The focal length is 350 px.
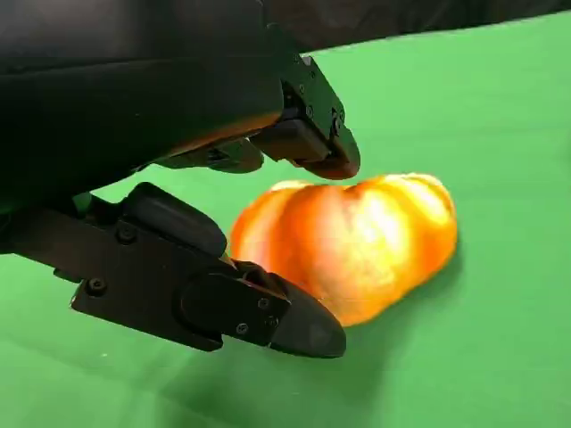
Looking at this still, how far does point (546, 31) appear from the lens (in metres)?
0.349

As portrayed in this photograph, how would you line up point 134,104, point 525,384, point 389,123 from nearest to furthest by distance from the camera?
point 134,104 → point 525,384 → point 389,123

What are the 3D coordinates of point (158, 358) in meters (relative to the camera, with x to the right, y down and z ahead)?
(-0.063, 0.069, 0.168)

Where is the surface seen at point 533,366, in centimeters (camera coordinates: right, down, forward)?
(8.6, 5.4, 12.3)

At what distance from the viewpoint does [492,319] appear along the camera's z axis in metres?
0.139

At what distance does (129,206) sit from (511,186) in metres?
0.194

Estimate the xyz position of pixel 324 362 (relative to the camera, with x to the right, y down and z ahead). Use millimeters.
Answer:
(14, 61, 145)

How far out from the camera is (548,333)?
129 mm

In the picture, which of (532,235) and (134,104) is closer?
(134,104)

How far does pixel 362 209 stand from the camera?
142 millimetres

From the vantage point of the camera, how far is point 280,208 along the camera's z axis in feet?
0.494

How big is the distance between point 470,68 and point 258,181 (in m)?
0.234

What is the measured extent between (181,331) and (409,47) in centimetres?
45.3

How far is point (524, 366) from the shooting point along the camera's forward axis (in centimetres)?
12.3

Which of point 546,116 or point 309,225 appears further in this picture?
point 546,116

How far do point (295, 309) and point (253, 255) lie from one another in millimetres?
50

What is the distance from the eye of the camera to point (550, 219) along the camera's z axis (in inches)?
6.62

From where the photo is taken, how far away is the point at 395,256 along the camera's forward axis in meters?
0.137

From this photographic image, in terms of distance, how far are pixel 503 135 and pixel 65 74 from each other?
0.252m

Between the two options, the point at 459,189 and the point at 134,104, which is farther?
the point at 459,189

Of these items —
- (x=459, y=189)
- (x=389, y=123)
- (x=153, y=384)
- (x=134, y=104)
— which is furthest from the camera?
(x=389, y=123)

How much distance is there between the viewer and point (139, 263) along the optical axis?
8.2 cm

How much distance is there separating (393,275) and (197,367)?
9.7 cm
